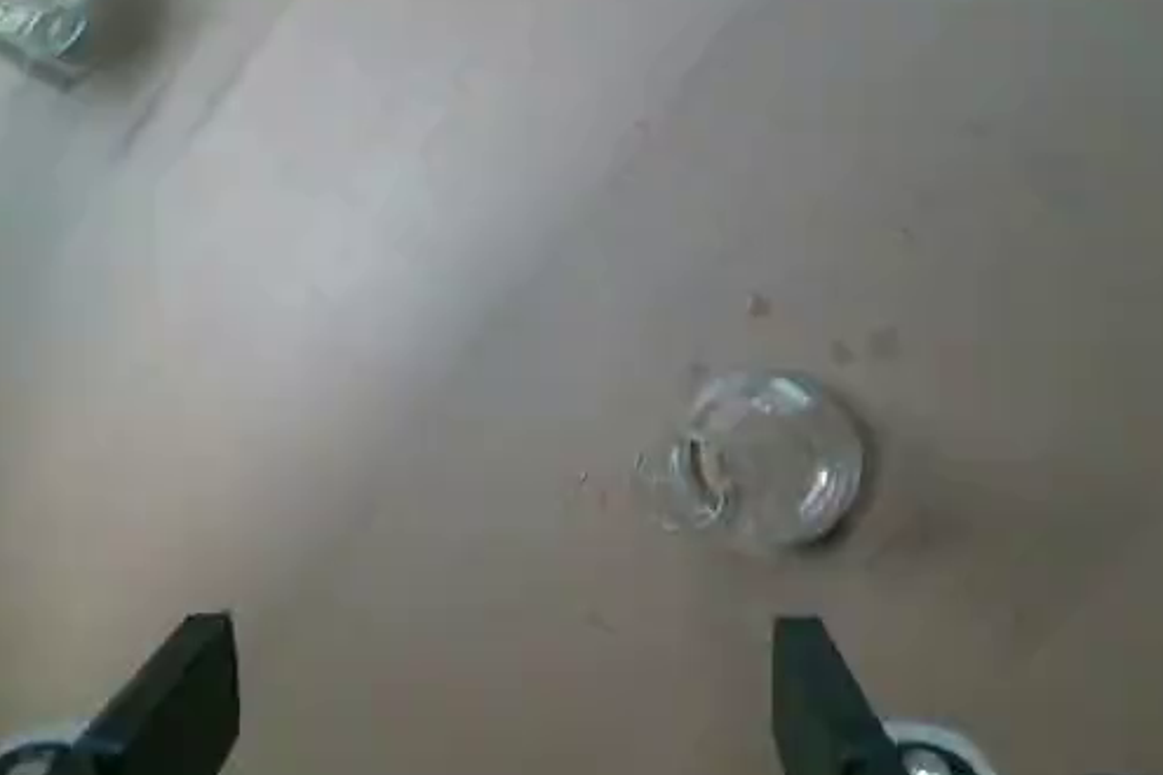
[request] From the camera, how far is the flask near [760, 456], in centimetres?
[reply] 44.6 cm
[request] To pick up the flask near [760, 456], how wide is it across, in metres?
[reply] 0.110 m
